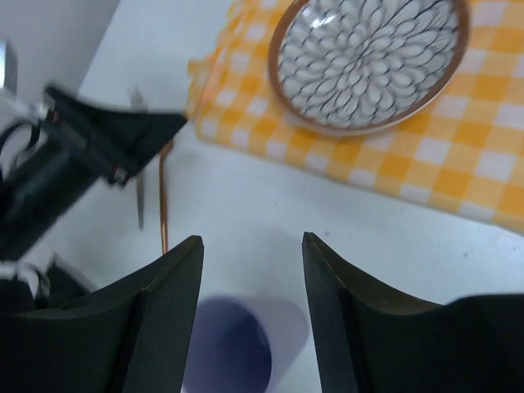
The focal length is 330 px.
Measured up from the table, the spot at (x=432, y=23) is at 2.0 centimeters.
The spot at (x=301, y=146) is 1.9 centimeters above the table.
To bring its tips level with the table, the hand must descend 21.2 centimeters.
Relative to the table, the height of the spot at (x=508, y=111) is 1.6 centimeters.
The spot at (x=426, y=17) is 1.9 centimeters above the table.
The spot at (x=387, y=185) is 1.6 centimeters above the table.
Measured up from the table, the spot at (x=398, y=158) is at 1.8 centimeters.
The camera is 34.6 centimeters above the table.
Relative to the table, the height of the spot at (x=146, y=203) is 0.0 centimeters.
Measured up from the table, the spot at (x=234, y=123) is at 2.0 centimeters.
